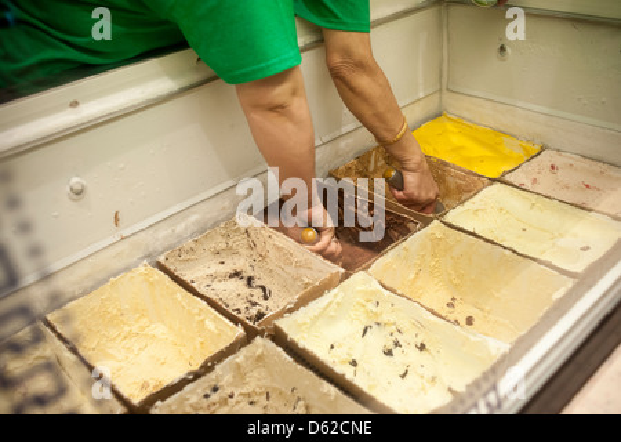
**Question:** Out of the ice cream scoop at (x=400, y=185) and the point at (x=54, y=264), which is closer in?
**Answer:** point at (x=54, y=264)

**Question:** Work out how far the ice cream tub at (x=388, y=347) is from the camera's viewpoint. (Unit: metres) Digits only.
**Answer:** 1.20

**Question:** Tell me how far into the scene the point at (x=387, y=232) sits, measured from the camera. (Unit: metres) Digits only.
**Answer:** 1.43

